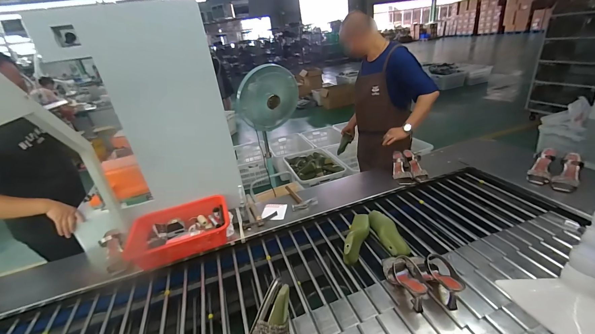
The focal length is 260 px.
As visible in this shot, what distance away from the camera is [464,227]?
3.674 feet

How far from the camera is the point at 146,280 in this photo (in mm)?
1051

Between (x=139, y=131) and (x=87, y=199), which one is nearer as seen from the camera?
(x=139, y=131)

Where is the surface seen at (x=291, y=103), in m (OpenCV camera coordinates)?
(-0.055, -0.567, 2.342)

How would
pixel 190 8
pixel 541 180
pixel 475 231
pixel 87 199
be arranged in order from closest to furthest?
pixel 190 8, pixel 475 231, pixel 541 180, pixel 87 199

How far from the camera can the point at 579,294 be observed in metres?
0.407

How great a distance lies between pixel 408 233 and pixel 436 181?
0.499 meters

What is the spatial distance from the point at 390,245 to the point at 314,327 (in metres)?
0.416

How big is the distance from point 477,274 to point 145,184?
4.777 feet

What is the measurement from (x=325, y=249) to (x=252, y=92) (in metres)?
1.404

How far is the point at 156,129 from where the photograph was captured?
1213mm

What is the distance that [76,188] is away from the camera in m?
1.527

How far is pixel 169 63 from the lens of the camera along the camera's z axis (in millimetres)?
1105

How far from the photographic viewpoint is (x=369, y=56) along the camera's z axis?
5.874 ft

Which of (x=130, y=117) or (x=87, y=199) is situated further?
(x=87, y=199)

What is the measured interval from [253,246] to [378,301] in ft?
1.835

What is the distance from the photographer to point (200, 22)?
1.032 metres

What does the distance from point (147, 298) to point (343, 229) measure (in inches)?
33.48

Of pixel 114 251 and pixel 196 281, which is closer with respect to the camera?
pixel 196 281

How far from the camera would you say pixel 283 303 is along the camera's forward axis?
32.2cm

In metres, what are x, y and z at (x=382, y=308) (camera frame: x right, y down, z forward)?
(0.270, 0.448, 0.833)

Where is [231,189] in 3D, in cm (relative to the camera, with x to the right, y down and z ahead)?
(-32.6, 11.0, 129.7)

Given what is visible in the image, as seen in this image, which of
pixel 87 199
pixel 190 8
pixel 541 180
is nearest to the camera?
pixel 190 8
